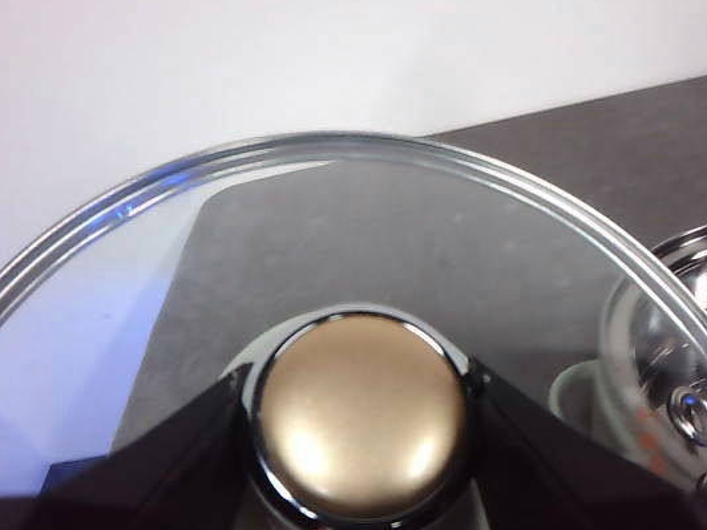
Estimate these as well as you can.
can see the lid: yes
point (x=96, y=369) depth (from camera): 828 mm
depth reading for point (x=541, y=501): 88 mm
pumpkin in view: no
